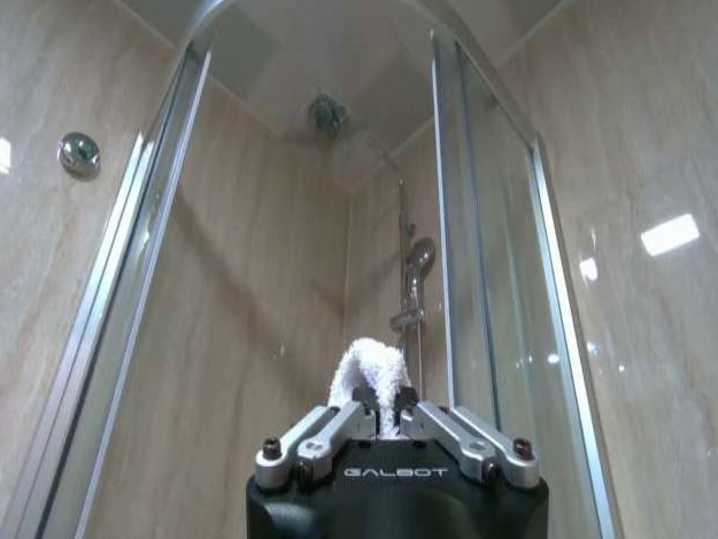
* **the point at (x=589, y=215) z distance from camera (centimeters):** 95.9
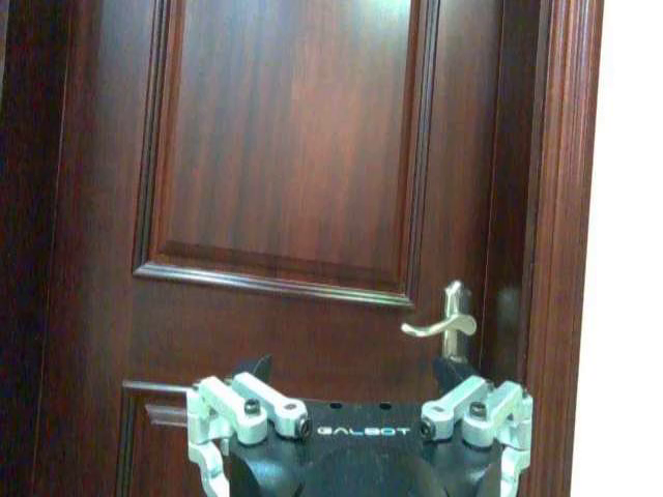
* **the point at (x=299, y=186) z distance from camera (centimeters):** 53.5
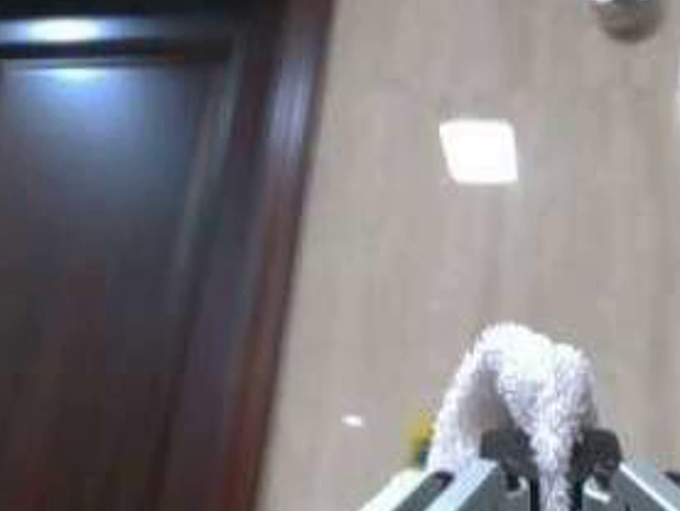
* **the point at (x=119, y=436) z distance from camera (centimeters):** 111.7
